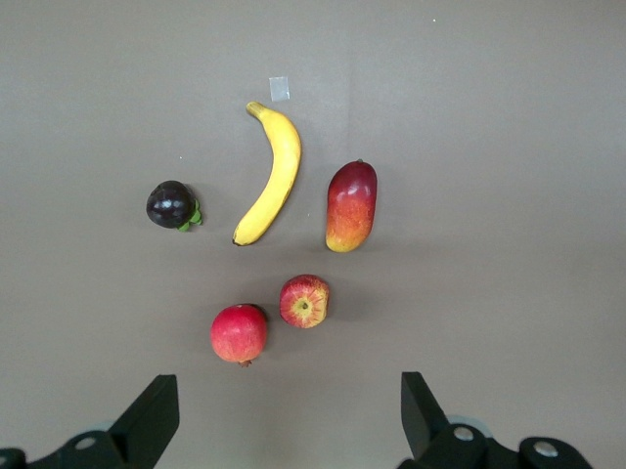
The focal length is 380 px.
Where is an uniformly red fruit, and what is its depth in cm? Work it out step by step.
Pixel: (240, 326)
Edge pixels: (229, 361), (248, 304)
Span in pixels = √((248 − 229)² + (361 − 304)²) = 60 px
True span ≈ 7.9 cm
Distance from the camera = focal length × true span ÷ span in pixels = 380 × 7.9 ÷ 60 = 50.0 cm
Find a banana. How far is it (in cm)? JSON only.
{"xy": [284, 137], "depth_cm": 48.3}
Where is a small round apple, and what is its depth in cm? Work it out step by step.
Pixel: (305, 293)
Edge pixels: (304, 275), (304, 327)
Span in pixels = 327 − 275 = 52 px
True span ≈ 7.0 cm
Distance from the camera = focal length × true span ÷ span in pixels = 380 × 7.0 ÷ 52 = 51.2 cm
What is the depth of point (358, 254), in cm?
54.2
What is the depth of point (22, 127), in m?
0.514
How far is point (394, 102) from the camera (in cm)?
50.1
